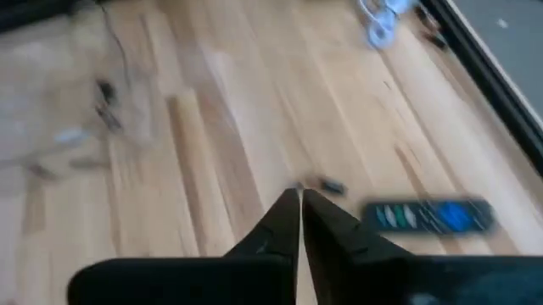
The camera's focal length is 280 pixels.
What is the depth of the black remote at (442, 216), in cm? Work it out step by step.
True size ≈ 13.9 cm
Endpoints: (361, 218), (492, 215)
Apparent size = sqrt((492 - 361)^2 + (218 - 215)^2) = 131 px
Distance = focal length * true size / apparent size = 280 * 13.9 / 131 = 29.7 cm
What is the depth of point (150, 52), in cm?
42.3
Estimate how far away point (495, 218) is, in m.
0.312
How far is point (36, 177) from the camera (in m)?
0.370
